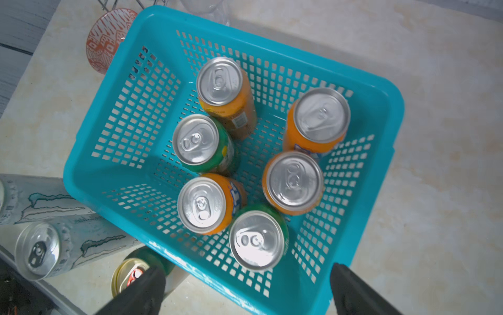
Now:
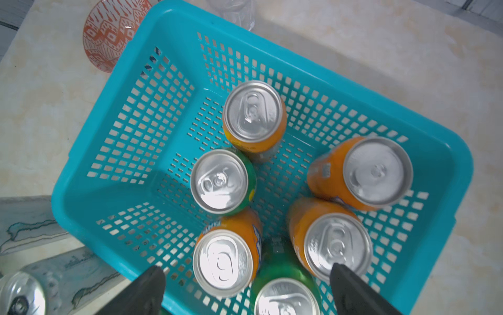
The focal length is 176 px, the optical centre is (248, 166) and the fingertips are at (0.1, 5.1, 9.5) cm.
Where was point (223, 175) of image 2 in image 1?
[198, 134]
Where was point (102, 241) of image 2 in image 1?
[107, 206]
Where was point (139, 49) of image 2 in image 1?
[129, 48]
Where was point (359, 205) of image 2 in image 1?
[312, 146]
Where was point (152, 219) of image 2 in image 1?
[149, 194]
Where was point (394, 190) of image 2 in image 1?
[338, 128]
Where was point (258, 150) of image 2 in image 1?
[228, 113]
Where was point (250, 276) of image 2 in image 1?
[224, 213]
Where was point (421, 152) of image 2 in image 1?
[366, 103]
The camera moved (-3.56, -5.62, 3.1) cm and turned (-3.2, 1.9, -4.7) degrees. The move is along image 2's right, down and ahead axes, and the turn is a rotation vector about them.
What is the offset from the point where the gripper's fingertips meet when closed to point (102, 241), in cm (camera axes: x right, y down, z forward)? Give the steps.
In image 1: (107, 206)
Lens distortion: small
With the camera's turn undone = (107, 206) rotated by (3.2, -1.9, 4.7) degrees = (96, 185)
Parallax in y = 185 - 241 = -56 px
Pixels from centre = 185 - 166 = 19 px
Depth = (focal length * move down - pixels from centre * move ahead) / parallax = (176 * (-5.62) - 19 * 3.1) / (-56) = (-989.12 - 58.9) / (-56) = -1048.02 / (-56) = 18.7 cm
Right of the camera: about -15.5 cm
Down from the camera: about 7.4 cm
Offset = (right, down, depth) - fingertips = (-15.5, 7.4, 18.7) - (0.1, 5.1, 9.5) = (-15.6, 2.3, 9.2) cm
If I closed now, would that point be between the fingertips? no
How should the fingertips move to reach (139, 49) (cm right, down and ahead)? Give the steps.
In image 1: (129, 48)
Lens distortion: small
With the camera's turn undone = (129, 48) rotated by (3.2, -1.9, 4.7) degrees = (126, 20)
Parallax in y = 20 - 49 = -29 px
Pixels from centre = 20 - 166 = -146 px
Depth = (focal length * move down - pixels from centre * move ahead) / parallax = (176 * (-5.62) - (-146) * 3.1) / (-29) = (-989.12 - (-452.6)) / (-29) = -536.52 / (-29) = 18.5 cm
Right of the camera: about -11.4 cm
Down from the camera: about -11.5 cm
Offset = (right, down, depth) - fingertips = (-11.4, -11.5, 18.5) - (0.1, 5.1, 9.5) = (-11.5, -16.6, 9.0) cm
If I closed now, would that point be between the fingertips? no
